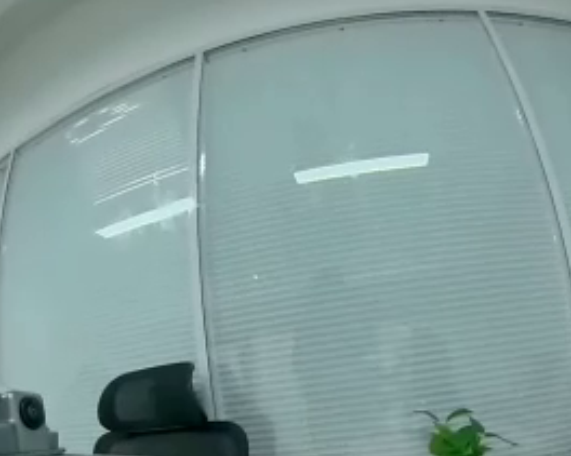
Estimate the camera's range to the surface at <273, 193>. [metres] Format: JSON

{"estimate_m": 1.069}

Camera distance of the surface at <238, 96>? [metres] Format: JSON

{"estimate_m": 1.277}

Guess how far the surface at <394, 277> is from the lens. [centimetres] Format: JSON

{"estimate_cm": 87.5}

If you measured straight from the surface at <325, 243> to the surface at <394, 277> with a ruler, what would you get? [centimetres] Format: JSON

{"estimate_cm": 22.3}

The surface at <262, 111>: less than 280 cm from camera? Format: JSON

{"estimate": true}

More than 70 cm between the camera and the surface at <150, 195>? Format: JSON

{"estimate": true}

